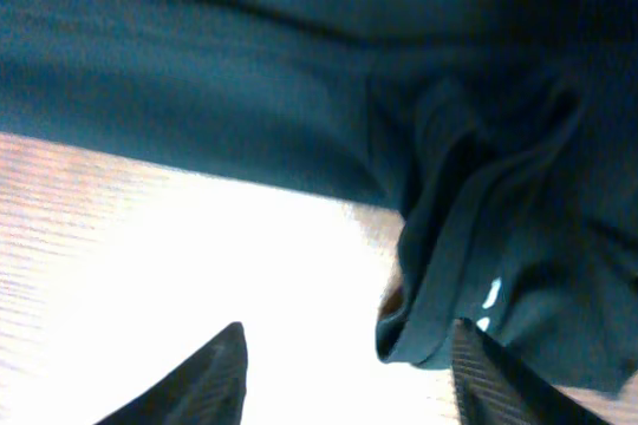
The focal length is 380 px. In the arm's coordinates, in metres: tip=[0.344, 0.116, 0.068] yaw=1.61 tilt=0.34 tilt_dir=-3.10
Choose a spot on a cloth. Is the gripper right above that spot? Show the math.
Cloth: at (509, 118)
Where the gripper would land: (348, 270)
Error right in the picture: about 0.070 m
Error up in the picture: about 0.068 m
Picture right, in the arm's axes = (cos(yaw), sin(yaw)) = (cos(1.61), sin(1.61)) = (-0.039, 0.999)
Picture up, in the arm's axes = (-sin(yaw), cos(yaw)) = (-0.999, -0.039)
Move = error right * picture right + error up * picture up = 0.070 * (-0.039, 0.999) + 0.068 * (-0.999, -0.039) = (-0.071, 0.067) m
Goal = tip + move = (0.344, 0.116) + (-0.071, 0.067) = (0.273, 0.183) m
Length of the move = sqrt((-0.071)^2 + 0.067^2) = 0.098 m
Lined up (within 0.02 m)? 0.098 >= 0.02, so no
